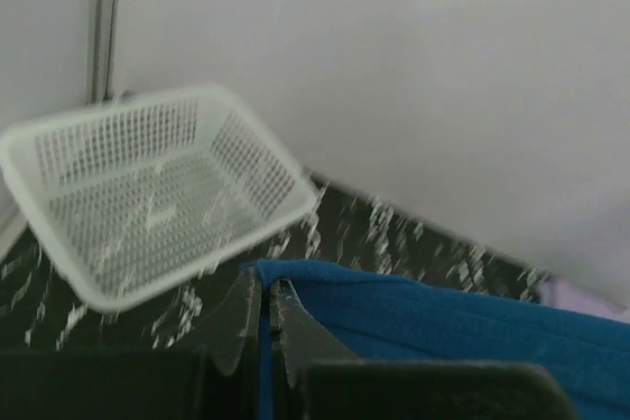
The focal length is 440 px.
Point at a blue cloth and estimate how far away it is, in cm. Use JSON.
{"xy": [389, 318], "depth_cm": 17.1}
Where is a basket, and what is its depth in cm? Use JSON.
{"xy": [140, 190], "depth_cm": 65.1}
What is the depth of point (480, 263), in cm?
84.3
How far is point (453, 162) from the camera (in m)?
0.727
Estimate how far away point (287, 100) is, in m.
0.700
